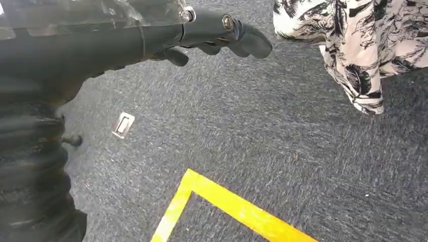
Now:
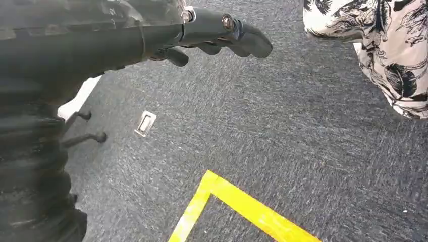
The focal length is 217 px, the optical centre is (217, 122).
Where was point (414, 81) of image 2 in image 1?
[368, 80]
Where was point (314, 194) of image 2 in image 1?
[289, 185]
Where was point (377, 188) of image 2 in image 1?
[344, 176]
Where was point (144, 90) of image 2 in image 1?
[121, 91]
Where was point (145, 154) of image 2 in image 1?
[124, 155]
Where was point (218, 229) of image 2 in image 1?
[200, 225]
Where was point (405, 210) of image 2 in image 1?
[366, 195]
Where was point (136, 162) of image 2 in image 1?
[114, 165]
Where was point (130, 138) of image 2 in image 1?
[108, 140]
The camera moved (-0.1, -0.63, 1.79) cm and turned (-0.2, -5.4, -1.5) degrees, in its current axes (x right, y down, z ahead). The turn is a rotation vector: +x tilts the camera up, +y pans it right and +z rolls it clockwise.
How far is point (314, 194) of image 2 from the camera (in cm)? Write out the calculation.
Match in image 1: (289, 185)
Lens distortion: small
With the camera's turn undone = (289, 185) rotated by (0.2, 5.4, 1.5) degrees = (311, 189)
Disparity in y = 189 − 194 = -5 px, too small to triangulate
Estimated depth ≈ 51.4 cm
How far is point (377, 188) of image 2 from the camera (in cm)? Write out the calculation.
Match in image 1: (344, 176)
Lens distortion: small
With the camera's turn undone = (344, 176) rotated by (0.2, 5.4, 1.5) degrees = (371, 182)
Disparity in x = 371 − 377 = -6 px, too small to triangulate
Estimated depth ≈ 44.6 cm
